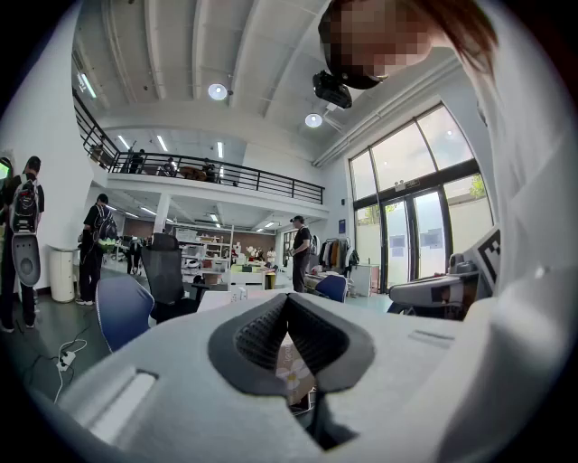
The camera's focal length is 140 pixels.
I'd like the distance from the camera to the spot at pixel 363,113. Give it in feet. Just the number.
10.9
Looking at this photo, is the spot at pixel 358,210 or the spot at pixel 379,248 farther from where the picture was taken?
spot at pixel 358,210
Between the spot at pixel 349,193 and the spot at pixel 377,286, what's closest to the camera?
spot at pixel 377,286
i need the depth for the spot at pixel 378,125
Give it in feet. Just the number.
10.2
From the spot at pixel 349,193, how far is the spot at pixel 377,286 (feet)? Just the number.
9.8
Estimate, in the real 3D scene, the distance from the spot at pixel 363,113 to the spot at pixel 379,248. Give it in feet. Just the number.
14.1
